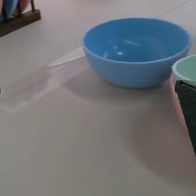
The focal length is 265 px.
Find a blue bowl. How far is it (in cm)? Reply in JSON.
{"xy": [136, 50], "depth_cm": 38.0}
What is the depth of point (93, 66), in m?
0.322
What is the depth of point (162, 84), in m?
0.328
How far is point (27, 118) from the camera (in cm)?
31.2
